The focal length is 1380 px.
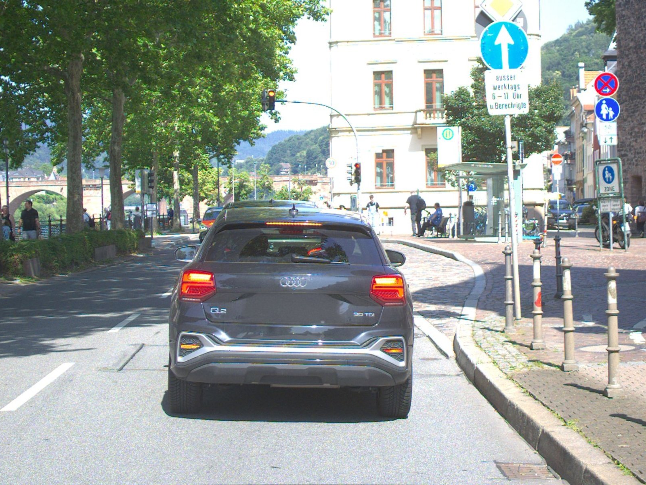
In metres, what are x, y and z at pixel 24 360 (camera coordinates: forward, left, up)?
(13.84, 2.99, -1.18)

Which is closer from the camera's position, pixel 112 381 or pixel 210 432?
pixel 210 432

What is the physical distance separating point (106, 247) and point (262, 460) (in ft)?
112

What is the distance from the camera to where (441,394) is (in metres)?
11.6

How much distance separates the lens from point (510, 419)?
10396 mm

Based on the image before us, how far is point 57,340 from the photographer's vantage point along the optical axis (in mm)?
15787

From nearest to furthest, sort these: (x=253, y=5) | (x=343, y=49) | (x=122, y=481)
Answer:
(x=122, y=481)
(x=253, y=5)
(x=343, y=49)

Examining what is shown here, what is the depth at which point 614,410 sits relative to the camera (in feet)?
30.8

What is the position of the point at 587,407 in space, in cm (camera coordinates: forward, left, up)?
(957, -182, -113)

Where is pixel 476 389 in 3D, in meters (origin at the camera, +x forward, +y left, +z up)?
(11.91, -1.32, -1.26)

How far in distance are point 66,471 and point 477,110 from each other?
41.2 metres

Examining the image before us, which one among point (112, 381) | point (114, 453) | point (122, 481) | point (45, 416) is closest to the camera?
point (122, 481)

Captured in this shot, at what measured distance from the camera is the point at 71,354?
14.3 metres

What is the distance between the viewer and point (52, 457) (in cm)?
848

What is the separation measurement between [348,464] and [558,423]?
1520 mm

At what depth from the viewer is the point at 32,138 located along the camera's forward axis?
176ft

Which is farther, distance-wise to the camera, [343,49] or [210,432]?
[343,49]

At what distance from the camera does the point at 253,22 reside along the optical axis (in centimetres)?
3996

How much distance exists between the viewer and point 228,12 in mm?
39825

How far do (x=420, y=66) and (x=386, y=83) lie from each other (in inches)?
80.5

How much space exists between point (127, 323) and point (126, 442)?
875 centimetres

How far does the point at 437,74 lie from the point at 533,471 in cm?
6586
